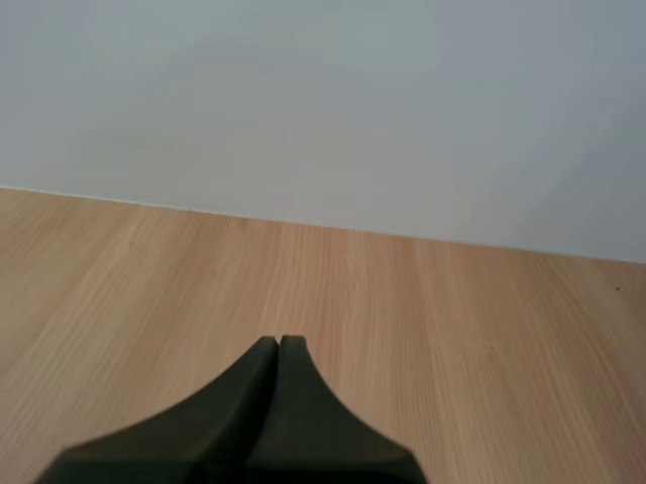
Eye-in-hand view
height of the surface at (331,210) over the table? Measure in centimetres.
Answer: 2.5
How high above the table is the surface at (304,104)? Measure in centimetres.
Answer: 15.2
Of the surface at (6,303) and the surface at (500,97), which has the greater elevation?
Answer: surface at (500,97)
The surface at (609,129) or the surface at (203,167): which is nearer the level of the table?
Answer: surface at (203,167)
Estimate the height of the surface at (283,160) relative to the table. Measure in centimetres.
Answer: 8.6
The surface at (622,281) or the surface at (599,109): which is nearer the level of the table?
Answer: surface at (622,281)
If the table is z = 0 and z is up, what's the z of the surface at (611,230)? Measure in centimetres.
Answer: 4.5
